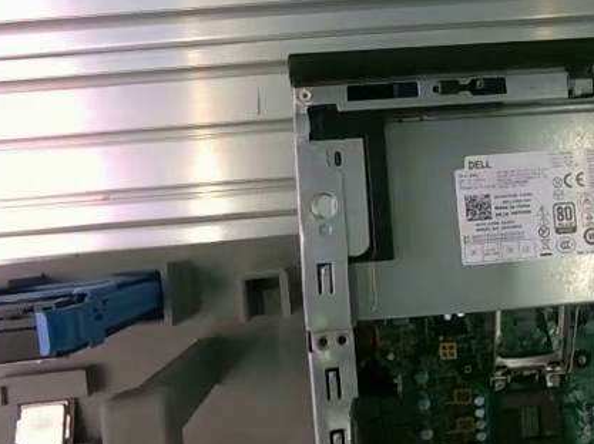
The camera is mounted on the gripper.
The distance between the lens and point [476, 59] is 20.6 centimetres.
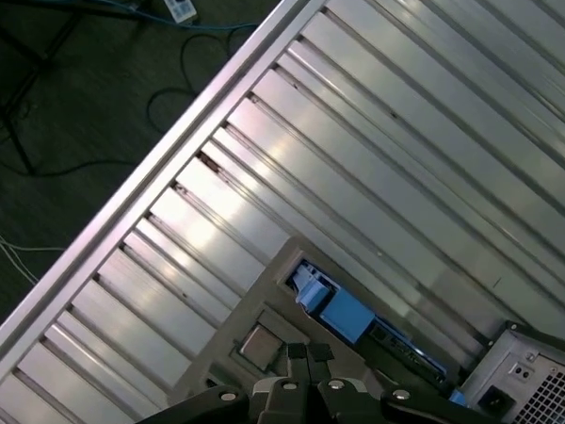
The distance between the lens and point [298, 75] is 39.0 centimetres.
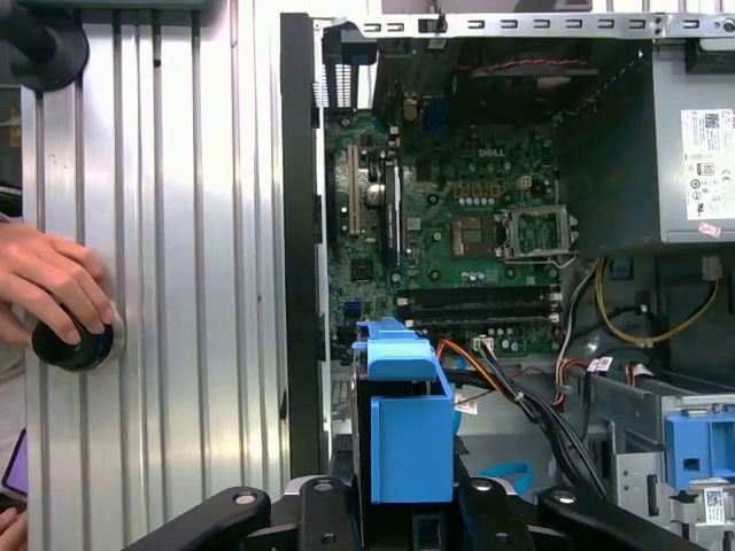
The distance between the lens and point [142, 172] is 46.2 centimetres.
